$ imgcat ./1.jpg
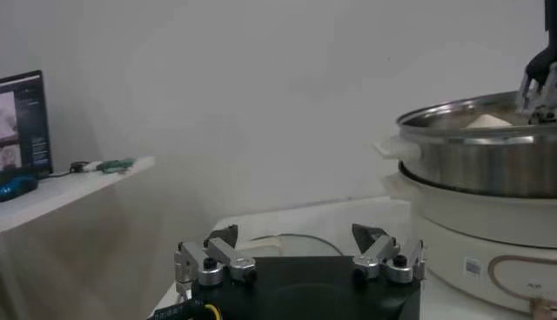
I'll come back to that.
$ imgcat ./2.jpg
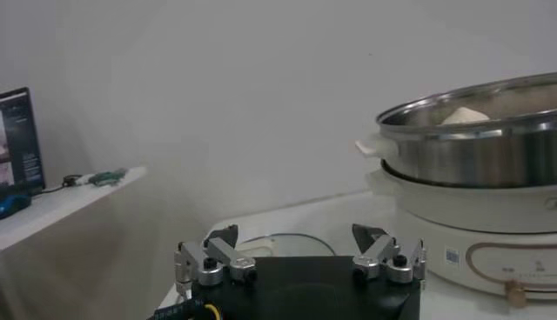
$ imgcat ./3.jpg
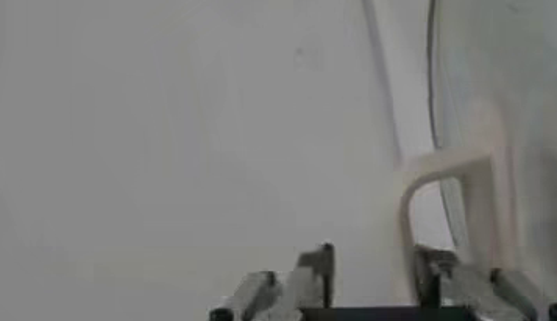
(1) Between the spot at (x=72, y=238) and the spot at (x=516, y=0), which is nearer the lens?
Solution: the spot at (x=516, y=0)
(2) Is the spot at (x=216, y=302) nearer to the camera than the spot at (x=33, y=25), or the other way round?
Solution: the spot at (x=33, y=25)
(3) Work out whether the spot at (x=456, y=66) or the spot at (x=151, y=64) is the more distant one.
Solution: the spot at (x=151, y=64)
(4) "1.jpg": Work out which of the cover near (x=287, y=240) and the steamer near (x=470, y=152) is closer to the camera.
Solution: the steamer
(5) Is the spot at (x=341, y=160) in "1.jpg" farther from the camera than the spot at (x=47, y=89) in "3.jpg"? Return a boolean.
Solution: true
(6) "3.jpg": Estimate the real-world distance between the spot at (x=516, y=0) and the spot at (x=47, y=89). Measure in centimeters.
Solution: 38.7cm
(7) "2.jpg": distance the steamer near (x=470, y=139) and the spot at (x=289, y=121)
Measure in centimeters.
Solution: 46.1cm
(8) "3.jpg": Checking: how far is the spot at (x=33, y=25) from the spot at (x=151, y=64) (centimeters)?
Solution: 9.6cm
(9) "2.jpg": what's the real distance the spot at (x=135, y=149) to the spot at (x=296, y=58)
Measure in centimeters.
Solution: 48.9cm
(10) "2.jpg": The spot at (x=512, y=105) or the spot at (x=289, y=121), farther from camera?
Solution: the spot at (x=289, y=121)
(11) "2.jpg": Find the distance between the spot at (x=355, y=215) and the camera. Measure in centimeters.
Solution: 62.6cm
